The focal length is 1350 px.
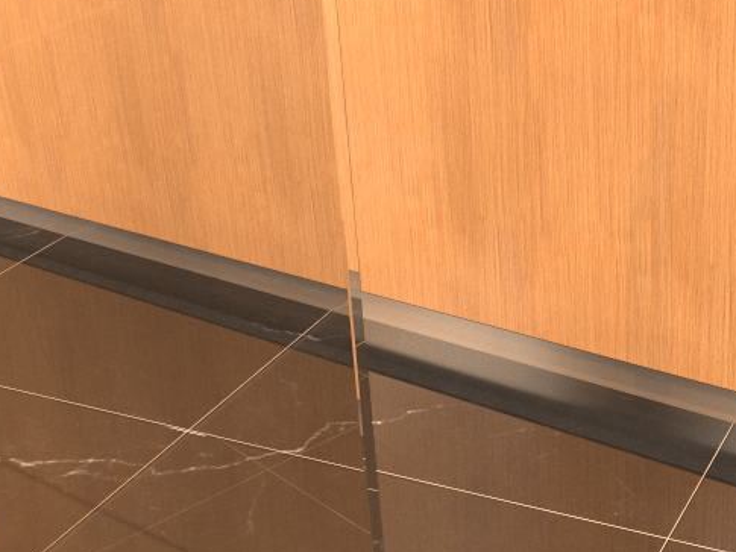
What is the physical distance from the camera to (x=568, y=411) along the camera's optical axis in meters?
2.77

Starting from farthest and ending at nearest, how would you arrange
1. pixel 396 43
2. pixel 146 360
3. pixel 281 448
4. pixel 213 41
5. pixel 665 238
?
pixel 396 43, pixel 665 238, pixel 146 360, pixel 281 448, pixel 213 41

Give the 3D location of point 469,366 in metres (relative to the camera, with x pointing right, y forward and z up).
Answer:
(0.22, 2.97, -0.20)

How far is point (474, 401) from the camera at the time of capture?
2834 mm

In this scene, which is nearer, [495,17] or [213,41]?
[213,41]

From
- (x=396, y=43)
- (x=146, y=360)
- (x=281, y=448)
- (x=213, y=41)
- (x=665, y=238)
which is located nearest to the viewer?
(x=213, y=41)

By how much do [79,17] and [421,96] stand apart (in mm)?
1391

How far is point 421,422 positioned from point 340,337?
1392mm

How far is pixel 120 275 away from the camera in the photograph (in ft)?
5.29

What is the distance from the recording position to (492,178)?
2763 mm

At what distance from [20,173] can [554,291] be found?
1.38 m

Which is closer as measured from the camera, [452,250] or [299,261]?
[299,261]

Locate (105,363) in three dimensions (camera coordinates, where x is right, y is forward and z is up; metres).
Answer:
(-0.34, 1.70, -0.11)

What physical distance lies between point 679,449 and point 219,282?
4.54ft

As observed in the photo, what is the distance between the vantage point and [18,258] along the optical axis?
5.72ft

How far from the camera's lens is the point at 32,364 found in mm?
1821

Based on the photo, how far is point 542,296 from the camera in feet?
9.17

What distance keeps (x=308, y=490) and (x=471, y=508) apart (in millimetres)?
992

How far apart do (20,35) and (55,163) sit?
0.52ft

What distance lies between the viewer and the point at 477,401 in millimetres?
2831

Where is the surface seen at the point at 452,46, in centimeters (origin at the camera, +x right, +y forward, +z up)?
(17, 270, 46)

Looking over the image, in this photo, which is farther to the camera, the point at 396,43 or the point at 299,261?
the point at 396,43

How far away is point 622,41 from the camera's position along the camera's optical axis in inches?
97.0
